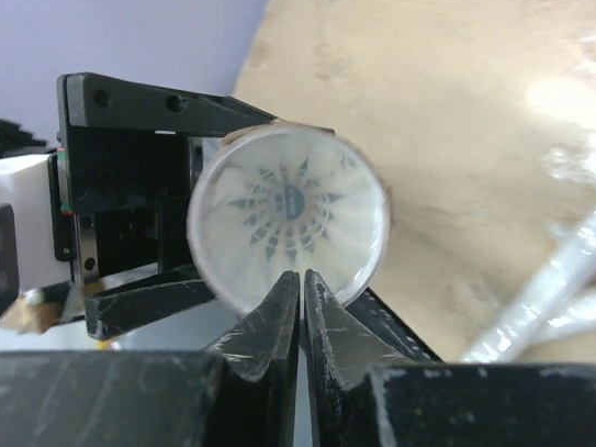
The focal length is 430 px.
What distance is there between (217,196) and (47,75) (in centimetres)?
59.4

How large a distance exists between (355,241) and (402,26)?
0.366m

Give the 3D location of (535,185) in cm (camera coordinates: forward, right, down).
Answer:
(32.4, 18.1, -2.9)

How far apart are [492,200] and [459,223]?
0.112ft

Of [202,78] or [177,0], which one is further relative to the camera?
[202,78]

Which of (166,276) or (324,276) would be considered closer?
(324,276)

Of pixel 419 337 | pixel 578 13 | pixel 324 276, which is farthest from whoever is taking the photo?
pixel 419 337

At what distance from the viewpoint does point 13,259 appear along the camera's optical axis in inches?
7.00

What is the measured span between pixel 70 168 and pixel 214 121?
6.7 centimetres

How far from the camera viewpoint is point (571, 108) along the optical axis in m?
0.311

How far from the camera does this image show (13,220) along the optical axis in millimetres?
178

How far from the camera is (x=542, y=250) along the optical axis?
12.36 inches

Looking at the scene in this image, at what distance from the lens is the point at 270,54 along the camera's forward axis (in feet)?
2.099

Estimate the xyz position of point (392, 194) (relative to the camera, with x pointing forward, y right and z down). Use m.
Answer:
(0.430, 0.094, -0.028)

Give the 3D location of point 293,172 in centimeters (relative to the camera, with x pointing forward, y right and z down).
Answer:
(16.4, -0.2, -1.9)

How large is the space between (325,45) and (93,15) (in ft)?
1.073

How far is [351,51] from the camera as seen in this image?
19.85 inches

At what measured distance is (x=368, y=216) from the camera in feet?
0.512

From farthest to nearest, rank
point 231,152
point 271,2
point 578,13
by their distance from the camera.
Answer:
point 271,2, point 578,13, point 231,152

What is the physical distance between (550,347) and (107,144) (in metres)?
0.312

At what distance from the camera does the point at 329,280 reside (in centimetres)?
16.2

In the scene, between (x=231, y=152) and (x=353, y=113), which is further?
(x=353, y=113)

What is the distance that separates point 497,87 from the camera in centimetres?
35.7
